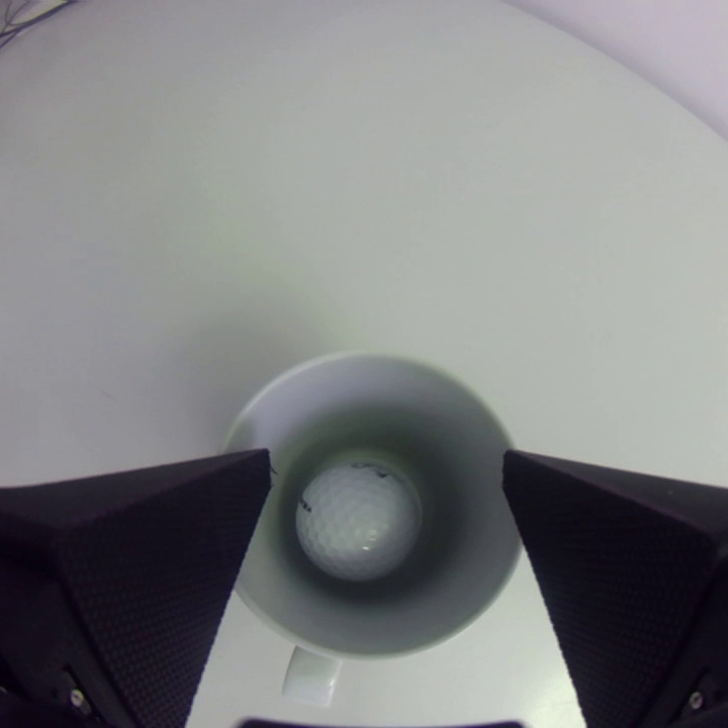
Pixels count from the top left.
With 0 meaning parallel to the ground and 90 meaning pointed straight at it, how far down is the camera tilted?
70 degrees.
